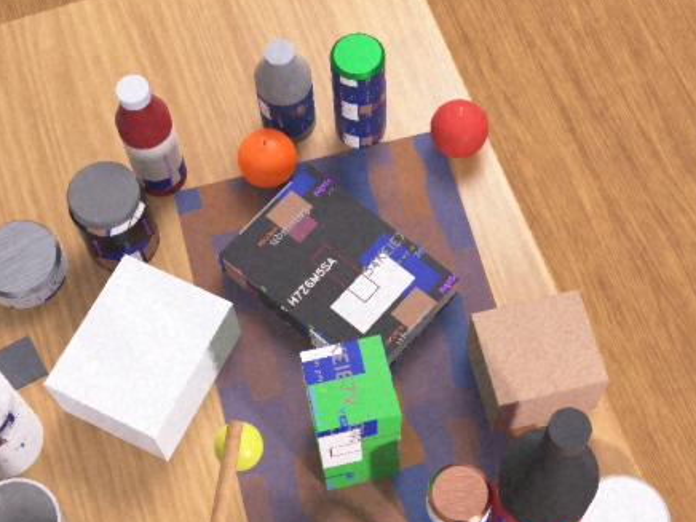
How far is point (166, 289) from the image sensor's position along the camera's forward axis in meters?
1.146

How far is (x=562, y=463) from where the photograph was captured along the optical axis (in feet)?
2.852

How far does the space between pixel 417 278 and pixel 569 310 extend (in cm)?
15.3

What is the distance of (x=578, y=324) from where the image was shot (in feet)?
3.641

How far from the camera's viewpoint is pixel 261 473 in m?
1.145

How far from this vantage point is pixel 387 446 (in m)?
1.051

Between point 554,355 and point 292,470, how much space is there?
26.4cm

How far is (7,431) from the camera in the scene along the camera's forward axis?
1.076 metres

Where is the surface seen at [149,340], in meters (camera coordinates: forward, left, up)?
(1.125, 0.181, -0.073)

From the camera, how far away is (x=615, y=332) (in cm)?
201.1

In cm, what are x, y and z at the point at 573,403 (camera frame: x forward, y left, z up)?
(112.5, -20.6, -13.0)

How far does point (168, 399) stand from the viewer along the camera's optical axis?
1100 millimetres

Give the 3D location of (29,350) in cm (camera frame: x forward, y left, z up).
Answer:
(120.3, 31.0, -8.7)

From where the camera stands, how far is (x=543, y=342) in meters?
1.104
